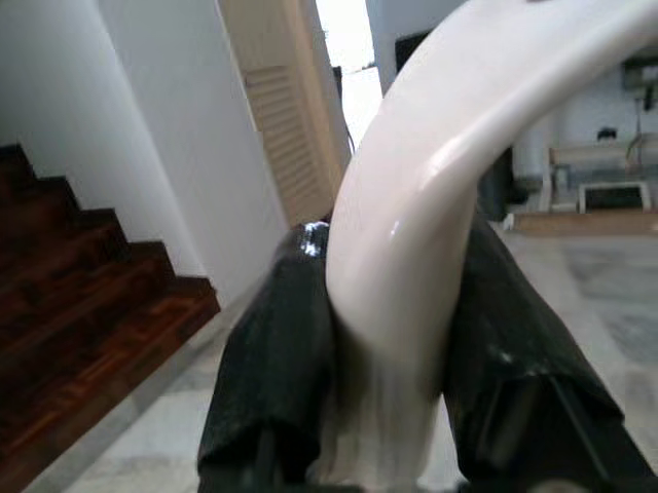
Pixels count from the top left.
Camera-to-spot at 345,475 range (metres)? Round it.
The depth is 0.08 meters.
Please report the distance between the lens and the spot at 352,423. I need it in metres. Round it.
It's about 0.07 meters away.
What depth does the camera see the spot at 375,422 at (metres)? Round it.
0.07 meters, roughly.
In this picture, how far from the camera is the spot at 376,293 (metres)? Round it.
Roughly 0.06 meters.
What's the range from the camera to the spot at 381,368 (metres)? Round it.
Roughly 0.07 meters.
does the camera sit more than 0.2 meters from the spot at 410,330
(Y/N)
N
